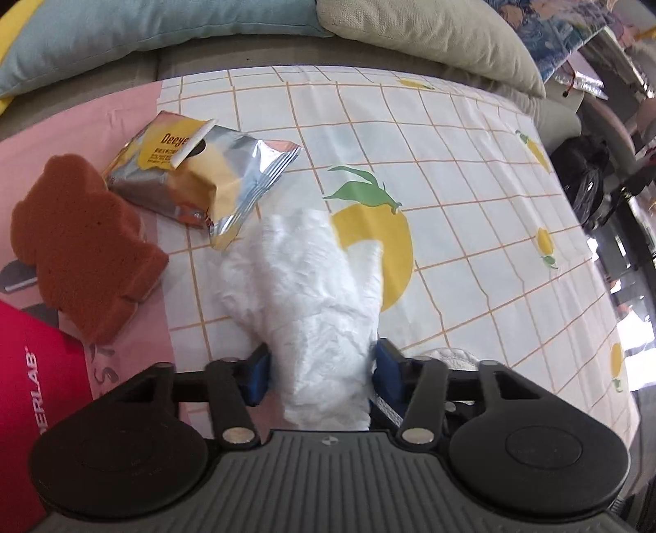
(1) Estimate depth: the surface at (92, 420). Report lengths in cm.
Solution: Around 5 centimetres
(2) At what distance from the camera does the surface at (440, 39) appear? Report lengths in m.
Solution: Around 0.29 metres
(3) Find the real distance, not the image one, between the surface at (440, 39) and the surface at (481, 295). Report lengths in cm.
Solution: Around 33 centimetres
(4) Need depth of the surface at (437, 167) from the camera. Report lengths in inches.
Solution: Around 10 inches
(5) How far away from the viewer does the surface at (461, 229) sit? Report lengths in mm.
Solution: Around 235 millimetres
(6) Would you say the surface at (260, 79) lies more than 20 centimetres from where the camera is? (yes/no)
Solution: Yes
